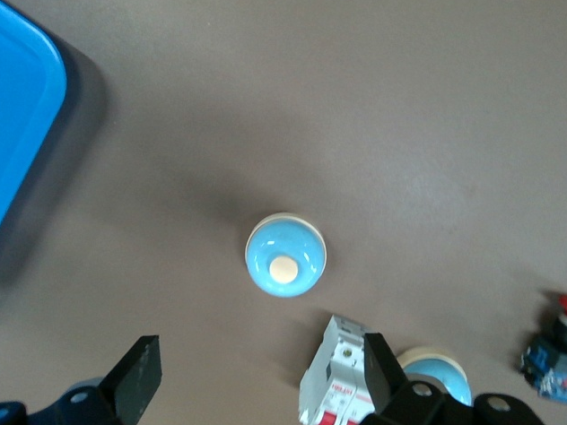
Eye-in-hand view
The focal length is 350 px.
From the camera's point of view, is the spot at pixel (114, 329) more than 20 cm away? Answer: Yes.
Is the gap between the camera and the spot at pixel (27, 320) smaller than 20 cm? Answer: No.
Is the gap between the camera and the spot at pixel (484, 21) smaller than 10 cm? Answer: No.
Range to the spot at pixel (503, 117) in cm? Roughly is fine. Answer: The depth is 25 cm.
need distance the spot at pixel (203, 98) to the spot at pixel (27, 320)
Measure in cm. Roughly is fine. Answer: About 25 cm.
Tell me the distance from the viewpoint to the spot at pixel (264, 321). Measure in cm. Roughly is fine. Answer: The depth is 30 cm.
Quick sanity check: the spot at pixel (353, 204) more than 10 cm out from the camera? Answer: Yes.
